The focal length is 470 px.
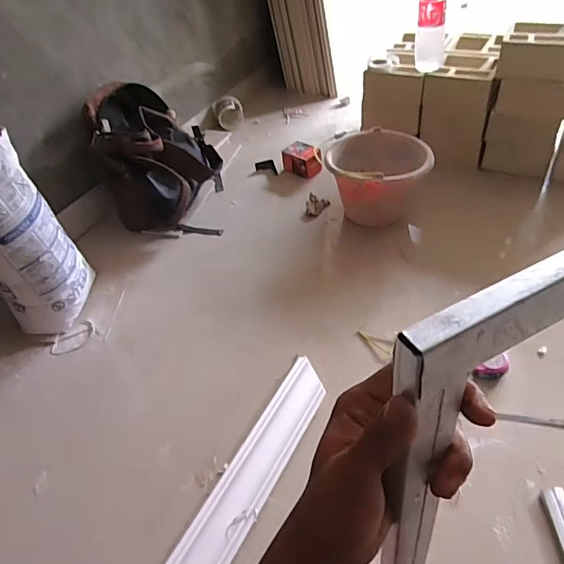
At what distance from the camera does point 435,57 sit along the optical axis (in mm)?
1537

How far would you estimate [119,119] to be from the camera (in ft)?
5.318

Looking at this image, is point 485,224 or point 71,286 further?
point 485,224

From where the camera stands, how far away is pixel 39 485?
960mm

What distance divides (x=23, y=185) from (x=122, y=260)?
0.441 metres

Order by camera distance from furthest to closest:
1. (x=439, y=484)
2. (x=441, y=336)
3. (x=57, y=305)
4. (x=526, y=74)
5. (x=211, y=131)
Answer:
(x=211, y=131) → (x=526, y=74) → (x=57, y=305) → (x=439, y=484) → (x=441, y=336)

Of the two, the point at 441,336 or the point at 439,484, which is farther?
the point at 439,484

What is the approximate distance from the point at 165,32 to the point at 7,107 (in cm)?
76.1

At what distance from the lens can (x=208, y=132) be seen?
2.091 metres

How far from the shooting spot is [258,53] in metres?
2.323

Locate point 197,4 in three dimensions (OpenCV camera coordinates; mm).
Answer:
(-344, -1125, 1890)

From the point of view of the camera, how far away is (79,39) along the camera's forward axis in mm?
1481

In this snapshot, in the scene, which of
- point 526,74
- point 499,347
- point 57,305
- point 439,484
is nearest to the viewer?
point 499,347

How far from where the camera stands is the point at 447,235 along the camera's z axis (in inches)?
70.73

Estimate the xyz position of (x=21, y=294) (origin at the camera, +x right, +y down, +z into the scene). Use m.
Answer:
(-0.655, 0.031, 1.176)

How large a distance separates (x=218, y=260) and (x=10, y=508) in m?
0.802

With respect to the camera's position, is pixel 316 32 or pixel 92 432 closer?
pixel 92 432

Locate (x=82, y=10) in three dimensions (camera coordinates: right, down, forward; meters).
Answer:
(-0.625, -0.850, 1.460)

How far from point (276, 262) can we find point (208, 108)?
109.0 cm

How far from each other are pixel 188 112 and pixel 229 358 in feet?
4.212

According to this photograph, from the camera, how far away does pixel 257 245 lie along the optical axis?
4.751ft

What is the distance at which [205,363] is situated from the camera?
45.48 inches

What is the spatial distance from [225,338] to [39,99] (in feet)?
2.995
